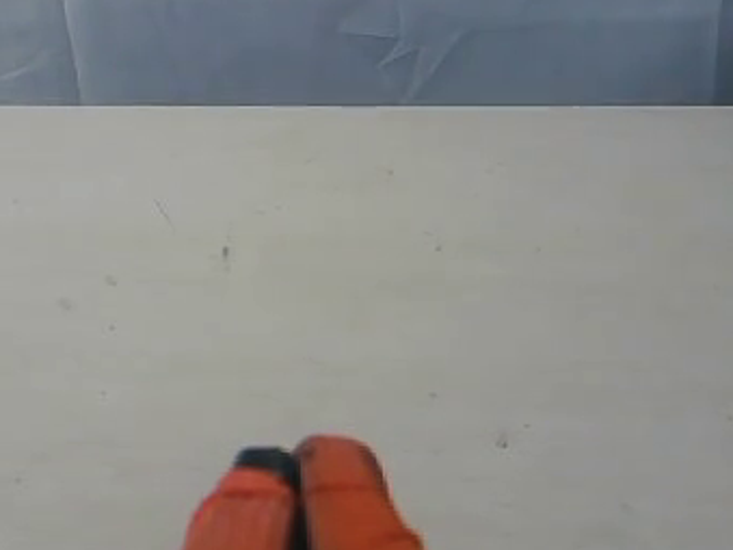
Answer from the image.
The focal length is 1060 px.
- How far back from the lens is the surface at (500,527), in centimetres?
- 37.9 centimetres
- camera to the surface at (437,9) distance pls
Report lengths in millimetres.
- 748 millimetres
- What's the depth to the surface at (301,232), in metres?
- 0.543 metres
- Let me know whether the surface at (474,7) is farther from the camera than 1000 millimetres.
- No
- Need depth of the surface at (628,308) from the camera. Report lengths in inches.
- 19.2 inches
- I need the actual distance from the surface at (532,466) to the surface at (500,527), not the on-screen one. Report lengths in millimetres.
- 33 millimetres
